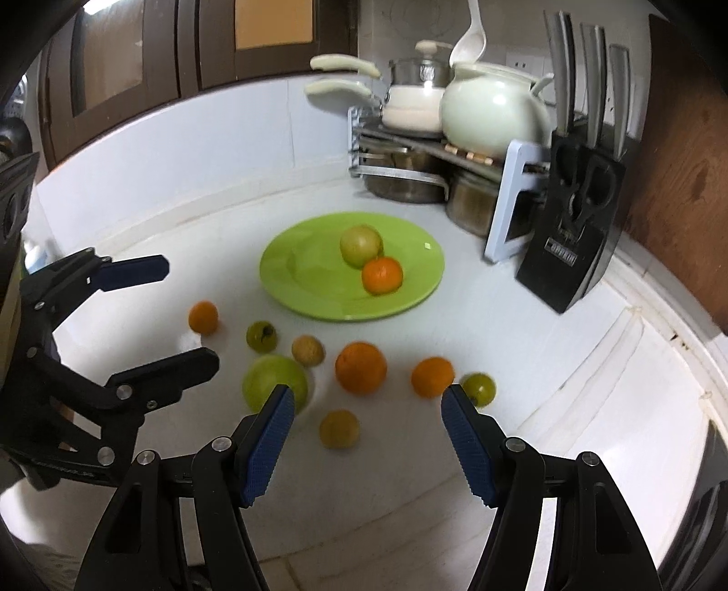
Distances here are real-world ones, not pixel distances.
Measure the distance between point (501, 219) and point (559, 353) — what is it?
16.4 cm

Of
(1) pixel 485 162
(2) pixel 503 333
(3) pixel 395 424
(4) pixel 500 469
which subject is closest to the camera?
(4) pixel 500 469

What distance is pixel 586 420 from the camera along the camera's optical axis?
0.613 feet

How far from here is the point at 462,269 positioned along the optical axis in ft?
1.113

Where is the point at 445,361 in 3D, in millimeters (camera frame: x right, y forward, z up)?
(60, 211, -38)

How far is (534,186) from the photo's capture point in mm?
277

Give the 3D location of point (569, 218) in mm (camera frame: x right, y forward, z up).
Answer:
(215, 232, 100)

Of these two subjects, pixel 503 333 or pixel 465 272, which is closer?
pixel 503 333

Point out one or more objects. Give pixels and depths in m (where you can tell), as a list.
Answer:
- orange (382, 275): 0.272 m
- black knife block (573, 227): 0.232 m
- green plate (296, 272): 0.322 m
- pale green apple (361, 245): 0.302 m
- big green apple (272, 379)
- yellowish fruit (339, 428): 0.177 m

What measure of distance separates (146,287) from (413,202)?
46.5 centimetres

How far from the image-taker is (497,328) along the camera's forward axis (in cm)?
26.9

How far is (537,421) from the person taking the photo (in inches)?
7.64

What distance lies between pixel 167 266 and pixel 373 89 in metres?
0.492

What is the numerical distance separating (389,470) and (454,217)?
38.0cm

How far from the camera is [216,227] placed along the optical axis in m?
0.433

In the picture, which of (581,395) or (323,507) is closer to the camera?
(323,507)

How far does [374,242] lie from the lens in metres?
0.304

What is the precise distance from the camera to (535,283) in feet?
0.982
